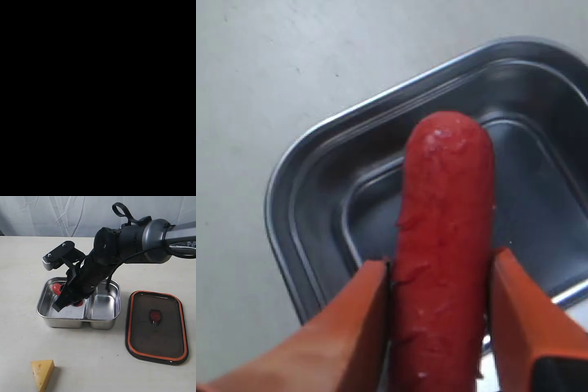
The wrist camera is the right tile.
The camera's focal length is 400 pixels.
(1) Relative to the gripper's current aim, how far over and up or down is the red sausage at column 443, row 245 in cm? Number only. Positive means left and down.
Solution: 0.0, -2.0
